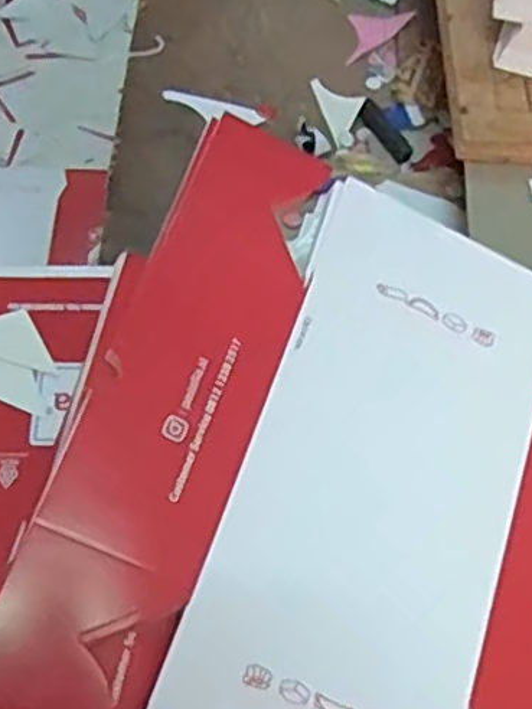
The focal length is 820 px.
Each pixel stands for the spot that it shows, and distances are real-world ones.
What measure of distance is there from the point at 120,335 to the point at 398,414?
12.7 cm

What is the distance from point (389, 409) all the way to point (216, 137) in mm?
146

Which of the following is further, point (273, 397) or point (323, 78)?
point (323, 78)

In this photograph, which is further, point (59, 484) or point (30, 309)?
point (30, 309)

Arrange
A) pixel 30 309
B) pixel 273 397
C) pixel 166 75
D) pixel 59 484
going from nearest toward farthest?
pixel 59 484, pixel 273 397, pixel 30 309, pixel 166 75

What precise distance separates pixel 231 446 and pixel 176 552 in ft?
0.158

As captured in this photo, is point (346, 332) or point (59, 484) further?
point (346, 332)

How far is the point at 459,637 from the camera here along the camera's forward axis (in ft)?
1.112

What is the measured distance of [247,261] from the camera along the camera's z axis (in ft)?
1.186

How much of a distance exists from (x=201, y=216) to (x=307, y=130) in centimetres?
26.2

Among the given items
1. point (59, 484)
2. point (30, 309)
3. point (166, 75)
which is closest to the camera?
point (59, 484)

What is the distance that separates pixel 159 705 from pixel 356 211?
0.762 ft

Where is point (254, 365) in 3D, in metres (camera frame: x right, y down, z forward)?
(-0.006, 0.005, 0.348)

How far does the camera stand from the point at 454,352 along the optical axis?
0.386 m

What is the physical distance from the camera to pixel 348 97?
2.056ft

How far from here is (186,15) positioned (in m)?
0.658

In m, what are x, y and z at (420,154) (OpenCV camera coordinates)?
(0.107, -0.140, 0.595)

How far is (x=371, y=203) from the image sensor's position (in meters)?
0.396

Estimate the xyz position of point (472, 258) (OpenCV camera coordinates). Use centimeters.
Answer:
(9.9, -4.6, 40.7)

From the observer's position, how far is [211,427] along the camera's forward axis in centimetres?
33.2

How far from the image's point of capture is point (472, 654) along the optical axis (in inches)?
13.26

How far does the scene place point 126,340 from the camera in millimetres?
333

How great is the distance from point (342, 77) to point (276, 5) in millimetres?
93
